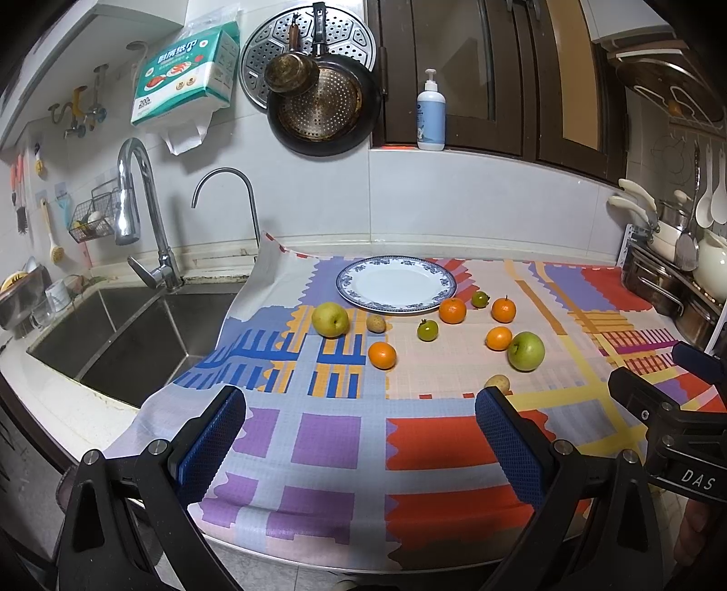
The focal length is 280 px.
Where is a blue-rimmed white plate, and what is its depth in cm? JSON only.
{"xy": [377, 284], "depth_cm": 50.4}
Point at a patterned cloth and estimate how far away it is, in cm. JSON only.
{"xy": [352, 464], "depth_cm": 22.0}
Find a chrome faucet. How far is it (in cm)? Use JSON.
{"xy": [127, 222], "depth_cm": 33.2}
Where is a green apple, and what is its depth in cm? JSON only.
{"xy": [526, 352], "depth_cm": 28.6}
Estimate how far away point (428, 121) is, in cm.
45.0
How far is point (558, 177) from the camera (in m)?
0.463
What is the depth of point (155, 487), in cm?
4.4
